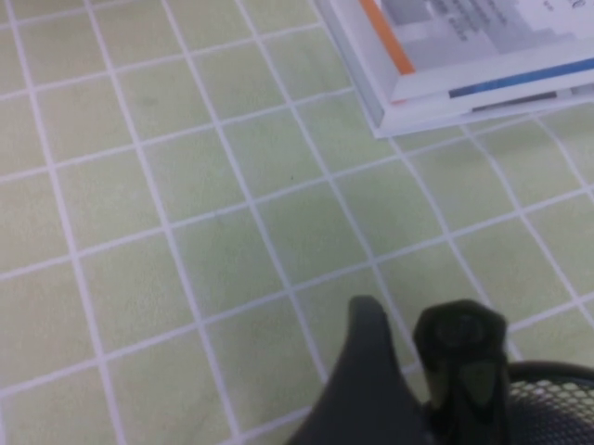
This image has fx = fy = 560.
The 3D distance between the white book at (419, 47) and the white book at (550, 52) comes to seven centimetres.
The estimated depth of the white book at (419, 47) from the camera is twenty-six centimetres.
